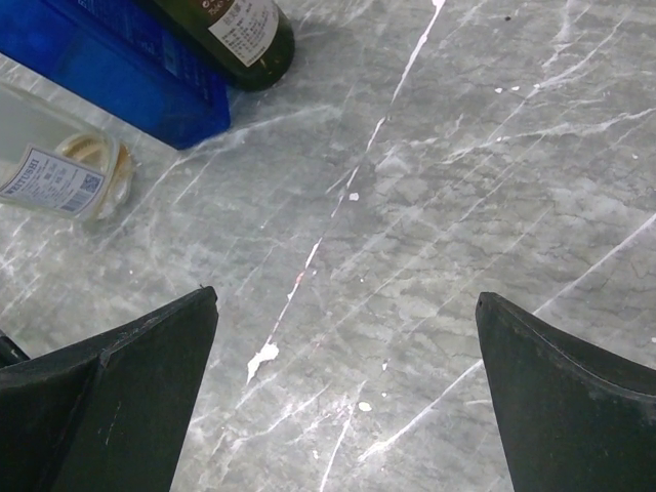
How much distance separates the camera from the spot at <215, 53> (mm)? No need to be exact.
Relative to the camera, the spot at <215, 53> sits at a depth of 325 millimetres.
How much distance separates the camera from the spot at <191, 462> (mm)? No need to be exact.
Relative to the camera, the spot at <191, 462> sits at a depth of 329 millimetres.
How much distance separates the camera from the spot at <205, 271> (mm)? No need to be exact.
Relative to the camera, the spot at <205, 271> sits at a depth of 360 millimetres.
How much distance separates the camera from the spot at <431, 174> (mm)? No need to be exact.
Relative to the camera, the spot at <431, 174> sits at a depth of 298 millimetres.
How much distance separates the camera from the spot at <107, 358> (mm)? No need to be exact.
Relative to the camera, the spot at <107, 358> sits at a depth of 91 millimetres.
How much distance separates the camera from the spot at <262, 303> (mm)? No need to be exact.
Relative to the camera, the spot at <262, 303> sits at a depth of 332 millimetres.
How far back from the lens is the spot at <277, 248> (mm)? No need to be exact.
In camera coordinates, the spot at <277, 248> has a depth of 337 millimetres.
